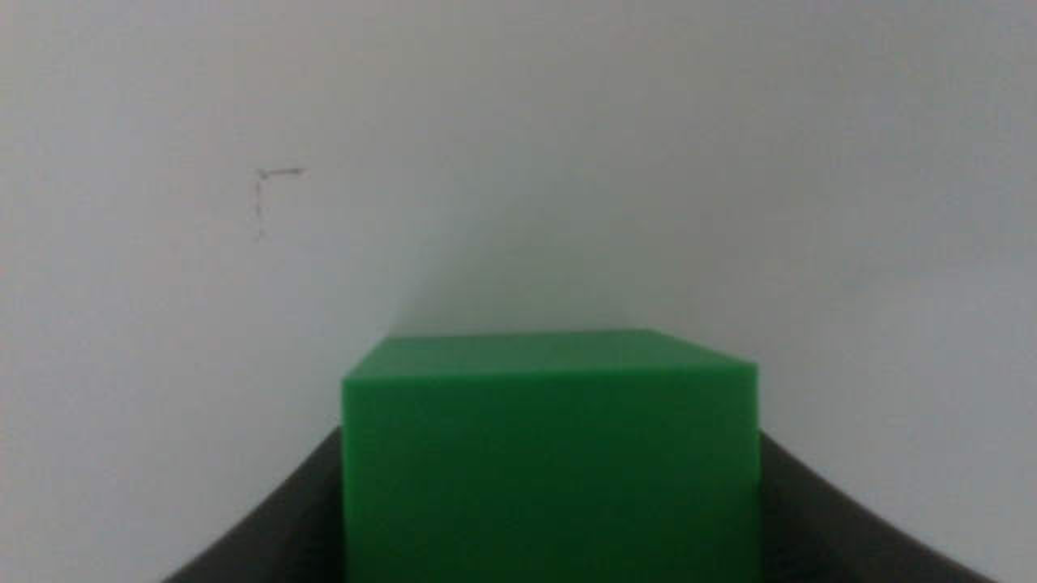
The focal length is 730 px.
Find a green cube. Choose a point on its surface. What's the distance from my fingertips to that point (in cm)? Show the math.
Where the fingertips would meet: at (549, 471), depth ≈ 11.9 cm
Green cube: at (553, 451), depth ≈ 9.0 cm
Ahead = object depth - fingertip depth = 9.0 - 11.9 = -2.9 cm
Right of the fingertips ≈ 0.0 cm
Down from the fingertips ≈ -0.9 cm
Total distance = √(ahead² + right² + down²) = √((-2.9)² + 0.0² + (-0.9)²) = 3.0 cm
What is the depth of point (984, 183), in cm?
15.1
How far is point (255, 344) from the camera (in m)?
0.14
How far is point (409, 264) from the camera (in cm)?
13.5
